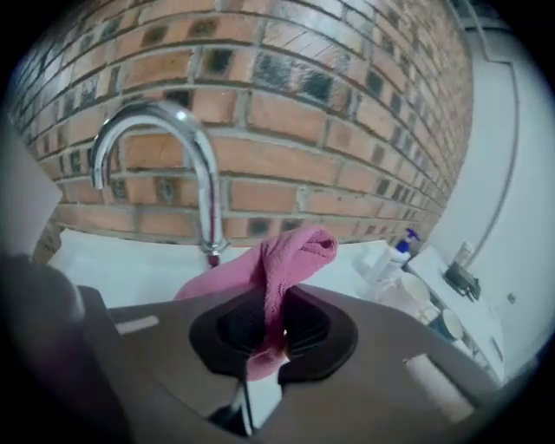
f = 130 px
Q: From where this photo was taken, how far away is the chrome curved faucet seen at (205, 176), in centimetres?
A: 10.3 centimetres
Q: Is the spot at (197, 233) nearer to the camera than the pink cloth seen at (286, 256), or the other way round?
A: the pink cloth seen at (286, 256)
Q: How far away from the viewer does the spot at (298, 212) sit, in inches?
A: 9.5 inches
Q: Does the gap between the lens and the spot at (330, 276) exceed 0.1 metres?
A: yes
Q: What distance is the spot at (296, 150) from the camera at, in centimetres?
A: 18.0 centimetres
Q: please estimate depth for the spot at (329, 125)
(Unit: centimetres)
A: 16.7 centimetres
